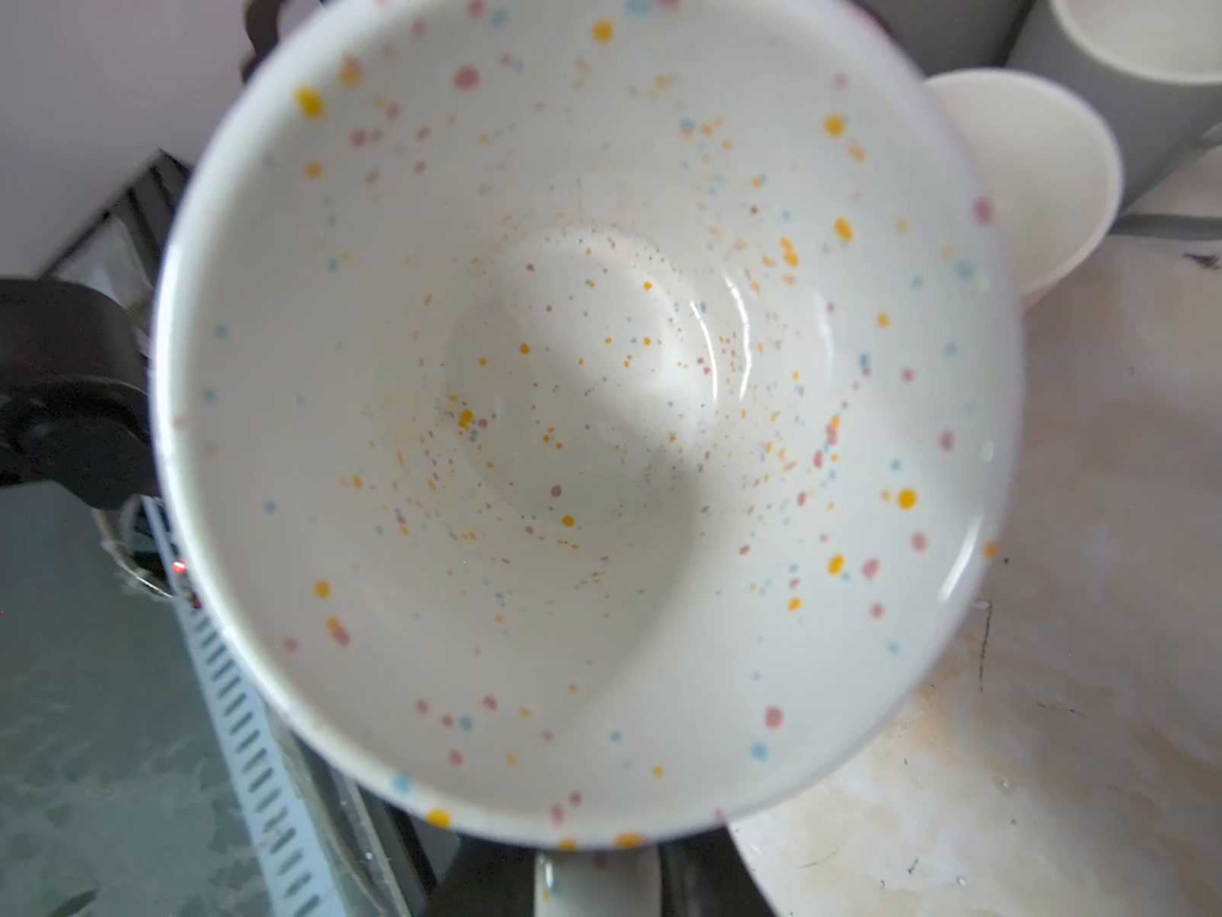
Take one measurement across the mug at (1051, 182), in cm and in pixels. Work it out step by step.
Actual span ≈ 6.8 cm
Edges: (1003, 69), (1084, 259)
Span in pixels = sqrt((1084 - 1003)^2 + (259 - 69)^2) = 207 px
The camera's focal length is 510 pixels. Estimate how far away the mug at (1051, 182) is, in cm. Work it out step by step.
Depth = focal length * actual span / span in pixels = 510 * 6.8 / 207 = 16.8 cm
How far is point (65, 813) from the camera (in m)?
0.32
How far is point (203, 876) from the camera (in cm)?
28.5
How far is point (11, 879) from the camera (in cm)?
31.9
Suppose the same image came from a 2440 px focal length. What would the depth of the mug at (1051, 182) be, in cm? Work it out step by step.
Depth = focal length * actual span / span in pixels = 2440 * 6.8 / 207 = 80.2 cm
